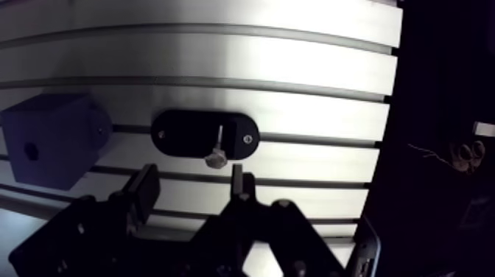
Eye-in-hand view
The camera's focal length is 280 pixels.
Determine the 3D coordinates of the metallic bolt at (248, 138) in the camera frame, defined as x right, y down, z forward, and express them in centimetres. Answer: (0.4, -0.7, 26.2)
